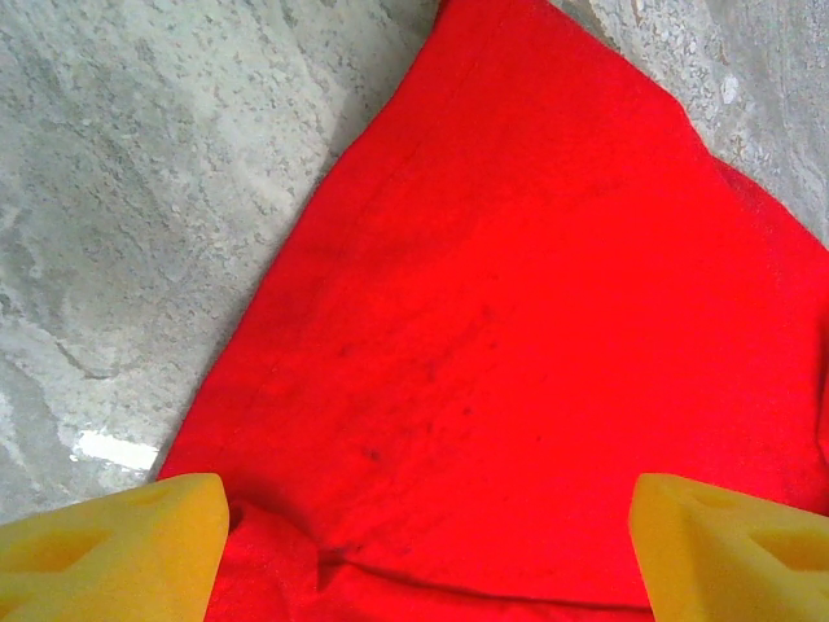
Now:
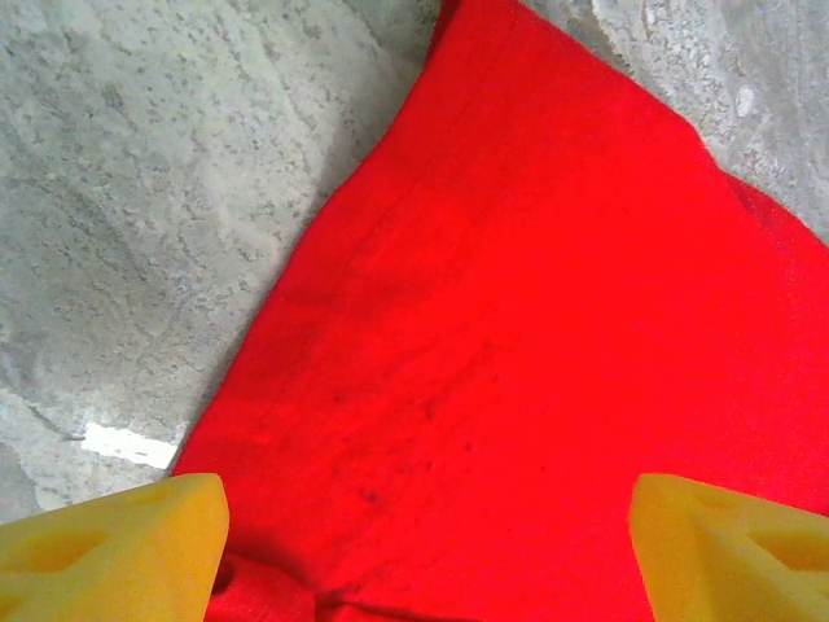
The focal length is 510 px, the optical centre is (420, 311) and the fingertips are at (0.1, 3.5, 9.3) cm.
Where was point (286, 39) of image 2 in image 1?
[304, 6]
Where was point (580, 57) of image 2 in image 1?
[575, 35]
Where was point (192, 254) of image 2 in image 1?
[211, 204]
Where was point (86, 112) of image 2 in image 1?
[119, 63]
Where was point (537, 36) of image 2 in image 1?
[534, 11]
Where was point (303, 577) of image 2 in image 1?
[307, 529]
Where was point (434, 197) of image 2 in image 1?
[437, 162]
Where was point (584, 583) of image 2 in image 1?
[580, 560]
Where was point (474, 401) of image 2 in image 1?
[474, 365]
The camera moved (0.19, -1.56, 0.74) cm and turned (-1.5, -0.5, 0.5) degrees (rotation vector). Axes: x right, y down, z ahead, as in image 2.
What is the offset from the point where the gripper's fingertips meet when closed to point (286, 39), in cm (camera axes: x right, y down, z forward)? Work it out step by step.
Match in image 1: (304, 6)
Lens distortion: small
With the camera's turn undone = (304, 6) rotated by (1.5, 0.5, -0.5) degrees = (304, -11)
Parallax in y = -11 − 39 = -50 px
Pixels from centre = -11 − 311 = -322 px
Depth = (focal length × move down − pixels from centre × move ahead) / parallax = (510 × (-1.56) − (-322) × 0.74) / (-50) = (-795.6 − (-238.28)) / (-50) = -557.32 / (-50) = 11.1 cm
Right of the camera = (x − centre x) × depth / focal length = (286 − 420) × 11.1 / 510 = -2.9 cm
Down from the camera = (y − centre y) × depth / focal length = (39 − 311) × 11.1 / 510 = -5.9 cm
Offset = (right, down, depth) − fingertips = (-2.9, -5.9, 11.1) − (0.1, 3.5, 9.3) = (-3.0, -9.4, 1.8) cm
Between the fingers? no
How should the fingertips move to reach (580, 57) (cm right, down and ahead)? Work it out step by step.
Match in image 1: (575, 35)
Lens distortion: small
With the camera's turn undone = (575, 35) rotated by (1.5, 0.5, -0.5) degrees = (580, 15)
Parallax in y = 15 − 57 = -42 px
Pixels from centre = 15 − 311 = -296 px
Depth = (focal length × move down − pixels from centre × move ahead) / parallax = (510 × (-1.56) − (-296) × 0.74) / (-42) = (-795.6 − (-219.04)) / (-42) = -576.56 / (-42) = 13.7 cm
Right of the camera = (x − centre x) × depth / focal length = (580 − 420) × 13.7 / 510 = 4.3 cm
Down from the camera = (y − centre y) × depth / focal length = (57 − 311) × 13.7 / 510 = -6.8 cm
Offset = (right, down, depth) − fingertips = (4.3, -6.8, 13.7) − (0.1, 3.5, 9.3) = (4.2, -10.3, 4.4) cm
Between the fingers? no
